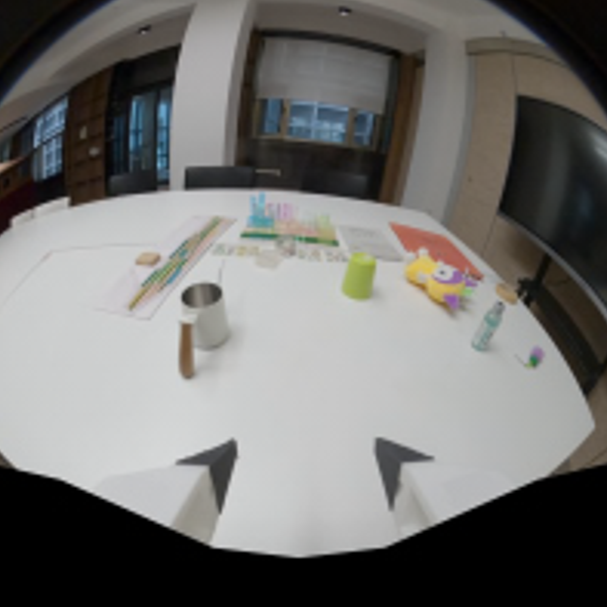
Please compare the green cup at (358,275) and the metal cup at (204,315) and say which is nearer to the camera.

metal cup

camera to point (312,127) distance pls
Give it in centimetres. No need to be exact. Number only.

410

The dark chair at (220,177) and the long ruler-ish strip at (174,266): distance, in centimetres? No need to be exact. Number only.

123

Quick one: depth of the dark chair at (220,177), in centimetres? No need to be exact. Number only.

157

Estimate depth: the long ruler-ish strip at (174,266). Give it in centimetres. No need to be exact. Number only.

62

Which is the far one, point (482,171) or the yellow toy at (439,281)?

point (482,171)

